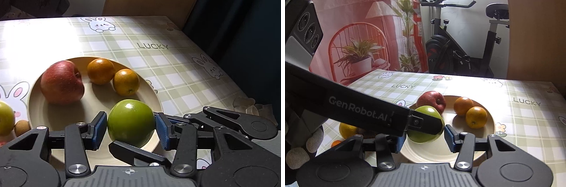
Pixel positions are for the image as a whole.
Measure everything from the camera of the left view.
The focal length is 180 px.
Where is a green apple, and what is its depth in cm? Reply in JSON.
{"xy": [131, 123], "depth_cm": 14.2}
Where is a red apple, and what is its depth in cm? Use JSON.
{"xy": [61, 82], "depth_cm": 21.6}
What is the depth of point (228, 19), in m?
0.506
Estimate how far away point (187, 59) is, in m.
0.457
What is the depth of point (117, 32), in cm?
45.1
